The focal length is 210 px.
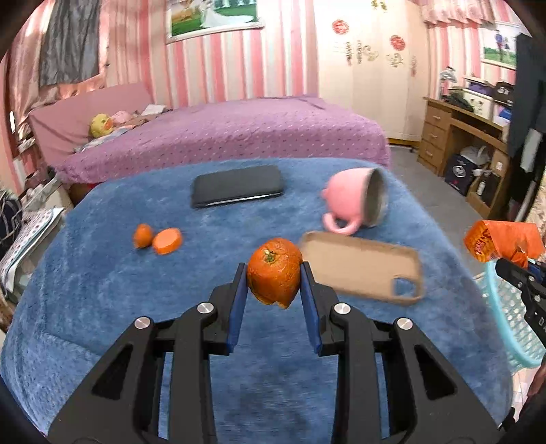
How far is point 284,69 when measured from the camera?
7.487 ft

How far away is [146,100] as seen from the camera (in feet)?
7.186

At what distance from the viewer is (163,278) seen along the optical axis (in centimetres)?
21.5

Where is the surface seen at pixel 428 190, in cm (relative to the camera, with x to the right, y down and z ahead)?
(126.4, -21.7, 136.4)

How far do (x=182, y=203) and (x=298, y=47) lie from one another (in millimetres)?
2862

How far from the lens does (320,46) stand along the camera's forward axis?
164.5 centimetres

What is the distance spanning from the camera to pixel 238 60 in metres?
2.170

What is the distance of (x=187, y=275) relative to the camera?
0.722ft

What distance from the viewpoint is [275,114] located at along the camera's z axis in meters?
1.074

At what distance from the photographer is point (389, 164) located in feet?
3.104

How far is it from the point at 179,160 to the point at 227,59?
2.169 metres

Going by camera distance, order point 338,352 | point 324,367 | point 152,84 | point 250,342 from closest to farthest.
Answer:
point 338,352
point 324,367
point 250,342
point 152,84

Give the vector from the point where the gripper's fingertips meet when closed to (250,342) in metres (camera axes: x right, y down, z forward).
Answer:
(-0.019, 0.073, 0.028)

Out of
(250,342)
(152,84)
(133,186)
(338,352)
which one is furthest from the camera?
(152,84)

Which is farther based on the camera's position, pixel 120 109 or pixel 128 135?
pixel 120 109

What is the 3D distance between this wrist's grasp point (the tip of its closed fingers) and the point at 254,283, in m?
0.023

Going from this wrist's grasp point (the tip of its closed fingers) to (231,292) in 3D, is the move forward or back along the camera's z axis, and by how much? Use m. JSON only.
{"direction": "back", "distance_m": 0.043}

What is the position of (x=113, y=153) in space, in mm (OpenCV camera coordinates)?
(-897, -359, 894)

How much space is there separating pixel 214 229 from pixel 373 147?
0.944m

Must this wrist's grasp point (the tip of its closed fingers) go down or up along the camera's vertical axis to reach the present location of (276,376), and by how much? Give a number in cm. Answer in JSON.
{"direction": "down", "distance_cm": 9.1}

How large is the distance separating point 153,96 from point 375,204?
323.5 cm

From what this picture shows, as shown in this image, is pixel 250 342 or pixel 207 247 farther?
pixel 207 247

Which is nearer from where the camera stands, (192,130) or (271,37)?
(192,130)

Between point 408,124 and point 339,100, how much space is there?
1037 mm

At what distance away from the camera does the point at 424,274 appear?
0.195m

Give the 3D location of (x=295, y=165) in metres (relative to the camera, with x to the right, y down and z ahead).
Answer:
(0.044, -0.103, 0.406)
